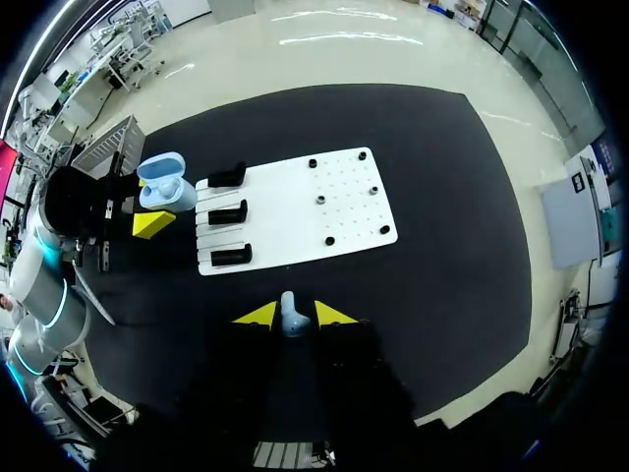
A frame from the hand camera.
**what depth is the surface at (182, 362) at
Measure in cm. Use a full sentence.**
Relative to the camera, the surface at (182, 362) sits at a depth of 24.9cm.

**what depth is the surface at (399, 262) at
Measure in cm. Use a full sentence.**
Relative to the camera, the surface at (399, 262) sits at a depth of 27.2cm.

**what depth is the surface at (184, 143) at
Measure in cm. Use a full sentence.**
Relative to the camera, the surface at (184, 143) sits at a depth of 34.4cm.

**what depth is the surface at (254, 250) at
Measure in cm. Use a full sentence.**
Relative to the camera, the surface at (254, 250) sits at a depth of 28.4cm.

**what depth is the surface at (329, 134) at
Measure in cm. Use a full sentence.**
Relative to the camera, the surface at (329, 134) sits at a depth of 32.5cm.

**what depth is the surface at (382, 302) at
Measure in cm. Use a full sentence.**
Relative to the camera, the surface at (382, 302) sits at a depth of 26.1cm.

